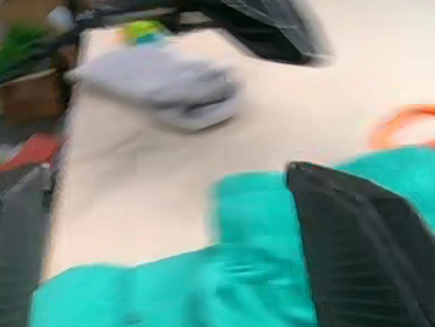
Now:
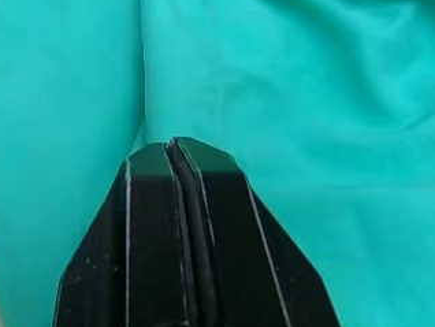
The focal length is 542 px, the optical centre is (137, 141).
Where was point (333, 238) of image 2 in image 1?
out of view
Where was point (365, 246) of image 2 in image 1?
out of view
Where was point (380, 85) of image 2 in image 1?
out of view
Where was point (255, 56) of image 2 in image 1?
out of view
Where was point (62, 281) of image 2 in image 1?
on the gripper
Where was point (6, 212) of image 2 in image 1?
out of view
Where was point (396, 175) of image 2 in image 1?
out of view
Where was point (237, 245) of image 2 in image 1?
on the gripper
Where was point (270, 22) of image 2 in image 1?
out of view
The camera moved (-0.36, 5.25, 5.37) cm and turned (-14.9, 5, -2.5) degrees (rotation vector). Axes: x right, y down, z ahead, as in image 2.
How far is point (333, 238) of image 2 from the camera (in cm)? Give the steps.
In image 1: out of view, so can't triangulate
Depth: about 10.6 cm
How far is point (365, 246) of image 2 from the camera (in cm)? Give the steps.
In image 1: out of view, so can't triangulate
Depth: about 10.5 cm
